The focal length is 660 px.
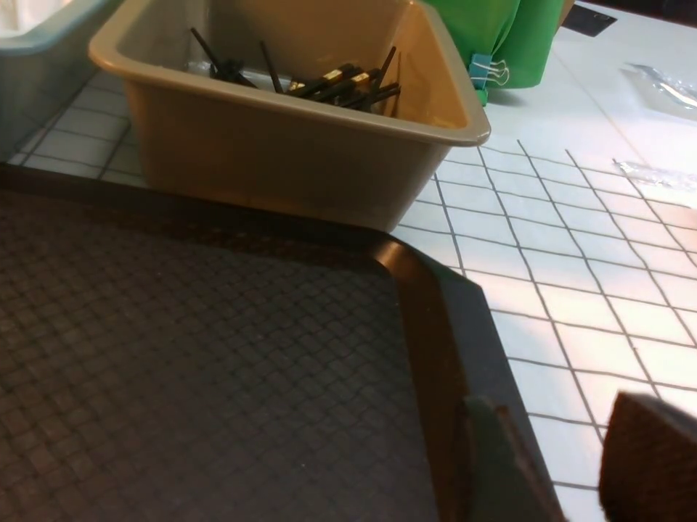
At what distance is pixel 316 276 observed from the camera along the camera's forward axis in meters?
0.366

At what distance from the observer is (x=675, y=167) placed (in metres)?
0.640

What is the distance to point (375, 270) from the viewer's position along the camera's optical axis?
0.384 meters

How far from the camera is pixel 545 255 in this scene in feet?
1.498

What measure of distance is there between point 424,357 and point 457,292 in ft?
0.145

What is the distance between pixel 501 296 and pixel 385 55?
11.59 inches

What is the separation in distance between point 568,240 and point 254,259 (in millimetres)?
240

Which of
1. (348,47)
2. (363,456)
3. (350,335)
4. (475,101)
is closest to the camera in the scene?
(363,456)

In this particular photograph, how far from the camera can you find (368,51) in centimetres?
60.2

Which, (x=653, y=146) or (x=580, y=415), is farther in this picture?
(x=653, y=146)

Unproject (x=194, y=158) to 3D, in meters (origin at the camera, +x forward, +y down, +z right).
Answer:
(0.388, -0.061, -0.092)

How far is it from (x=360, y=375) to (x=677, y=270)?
0.285 m

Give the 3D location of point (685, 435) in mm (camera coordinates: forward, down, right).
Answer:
(96, 25, 48)

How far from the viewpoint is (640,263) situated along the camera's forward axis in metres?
0.474

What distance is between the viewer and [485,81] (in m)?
0.647

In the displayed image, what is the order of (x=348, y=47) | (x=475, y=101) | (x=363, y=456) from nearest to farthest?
(x=363, y=456) → (x=475, y=101) → (x=348, y=47)

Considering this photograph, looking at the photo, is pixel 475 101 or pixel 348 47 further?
pixel 348 47

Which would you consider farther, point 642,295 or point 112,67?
point 642,295

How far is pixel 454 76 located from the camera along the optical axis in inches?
17.51

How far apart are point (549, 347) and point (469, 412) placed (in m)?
0.288

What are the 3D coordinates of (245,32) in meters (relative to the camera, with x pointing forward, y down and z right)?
(0.590, -0.205, -0.093)

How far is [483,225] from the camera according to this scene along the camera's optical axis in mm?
473

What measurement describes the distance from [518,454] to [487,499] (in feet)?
0.039
